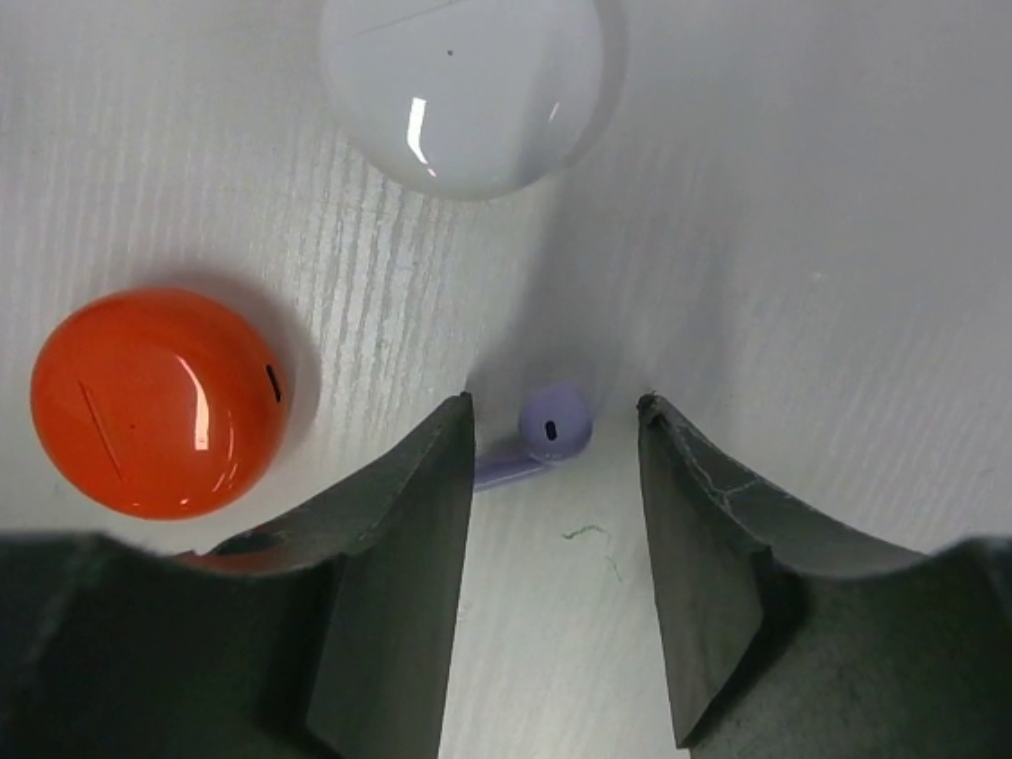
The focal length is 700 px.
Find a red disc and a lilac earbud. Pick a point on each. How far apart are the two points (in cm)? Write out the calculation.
Red disc: pixel (159, 403), depth ~ 13.4 cm
Lilac earbud: pixel (554, 425), depth ~ 14.4 cm
Gap in the image plane ~ 7.6 cm
Depth gap = 14.4 - 13.4 = 1.0 cm
Straight-line distance = sqrt(gap in the image plane**2 + depth gap**2) = sqrt(7.6**2 + 1.0**2) = 7.7 cm
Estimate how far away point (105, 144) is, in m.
0.141
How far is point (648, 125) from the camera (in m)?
0.135
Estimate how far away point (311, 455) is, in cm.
15.8
